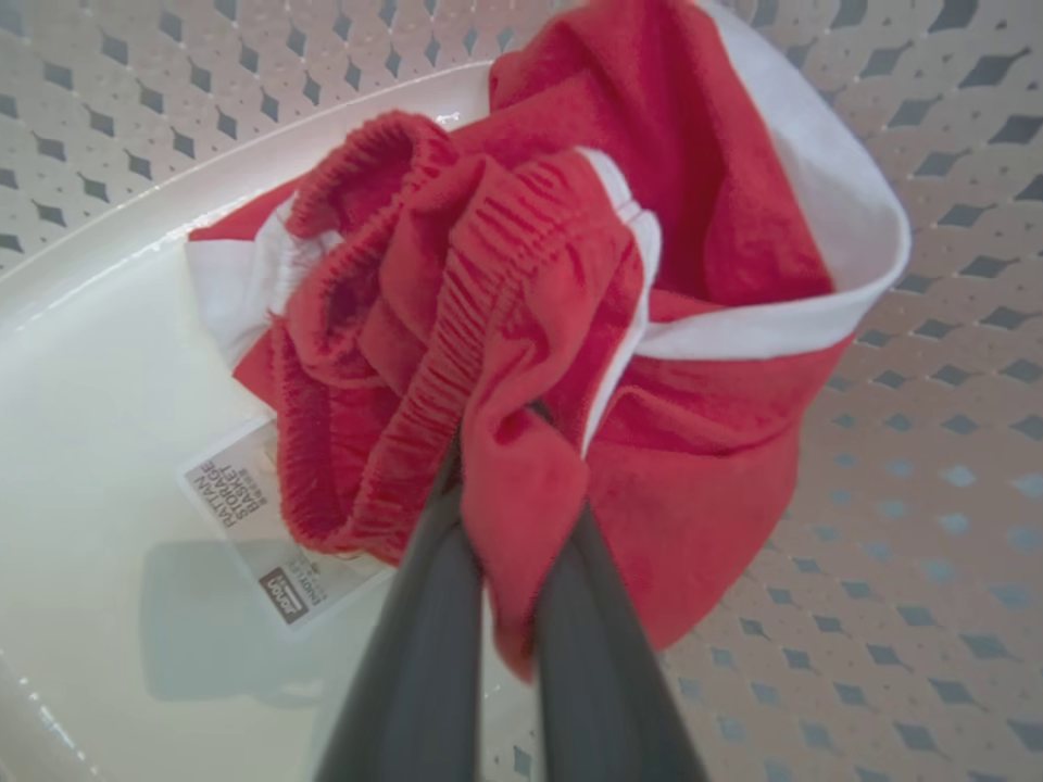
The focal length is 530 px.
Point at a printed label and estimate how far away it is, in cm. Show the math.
Location: (315, 582)
Opposite edges: (222, 441), (340, 606)
Size in pixels = √((340 − 222)² + (606 − 441)²) = 203 px
Physical size ≈ 6.7 cm
Depth = focal length × physical size ÷ size in pixels = 530 × 6.7 ÷ 203 = 17.5 cm
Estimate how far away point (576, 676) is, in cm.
5.6
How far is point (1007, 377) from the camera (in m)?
0.109
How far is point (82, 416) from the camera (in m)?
0.163
